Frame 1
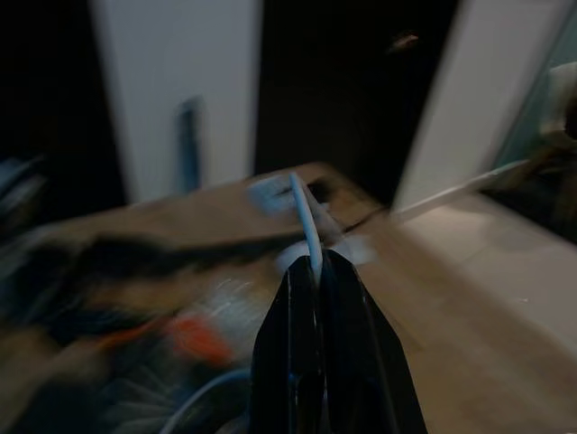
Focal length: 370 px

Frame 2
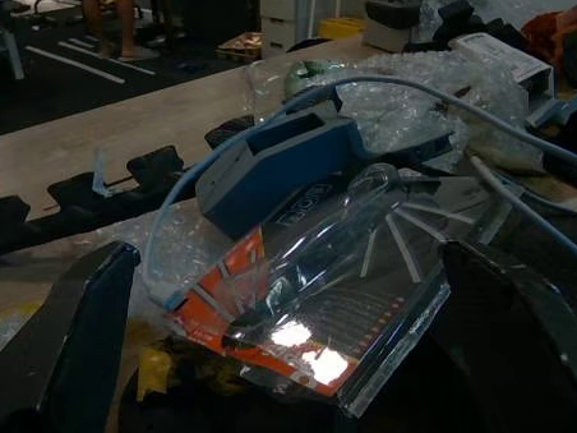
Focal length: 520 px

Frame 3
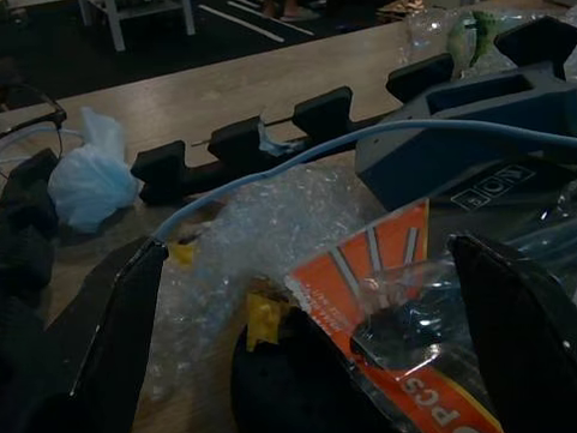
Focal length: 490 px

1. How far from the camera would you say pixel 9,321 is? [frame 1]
Depth: 15.1 inches.
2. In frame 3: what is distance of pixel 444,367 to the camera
I'd say 5.4 inches.
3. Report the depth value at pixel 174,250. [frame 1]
It's about 20.0 inches away.
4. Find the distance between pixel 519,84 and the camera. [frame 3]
Estimated at 9.4 inches.
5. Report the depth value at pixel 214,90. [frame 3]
The depth is 19.5 inches.
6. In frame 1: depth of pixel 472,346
17.8 inches, roughly.
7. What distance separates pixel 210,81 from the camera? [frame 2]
Pixel 210,81 sits about 27.4 inches away.
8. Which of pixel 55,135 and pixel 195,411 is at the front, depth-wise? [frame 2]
Pixel 195,411 is the nearer one.
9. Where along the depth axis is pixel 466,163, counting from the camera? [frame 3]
Roughly 8.9 inches from the viewpoint.
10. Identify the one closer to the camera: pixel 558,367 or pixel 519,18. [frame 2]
That's pixel 558,367.
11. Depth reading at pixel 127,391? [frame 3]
Close to 3.3 inches.
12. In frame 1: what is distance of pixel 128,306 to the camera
Pixel 128,306 sits about 16.4 inches away.
